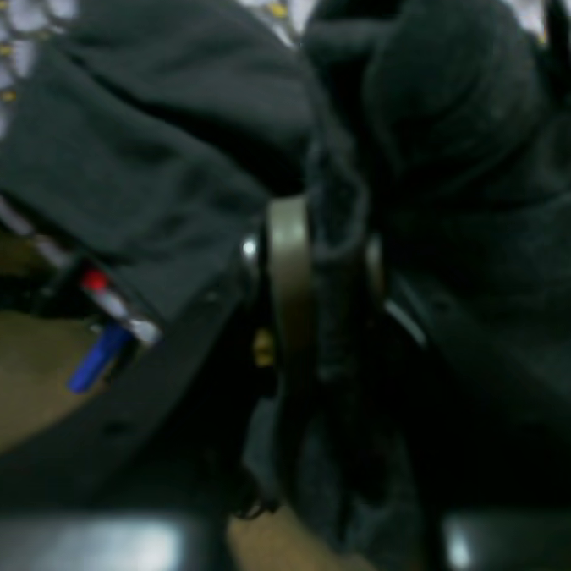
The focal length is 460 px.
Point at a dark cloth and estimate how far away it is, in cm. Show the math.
Position in the image: (152, 149)
Edges: (65, 235), (248, 13)
Size in the image = sqrt((248 - 65)^2 + (235 - 13)^2) = 288 px
Actual size ≈ 13.9 cm
Distance from the camera = focal length * actual size / size in the image = 460 * 13.9 / 288 = 22.2 cm
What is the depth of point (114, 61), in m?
0.224
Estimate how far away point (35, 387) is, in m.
1.243
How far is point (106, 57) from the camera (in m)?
0.226
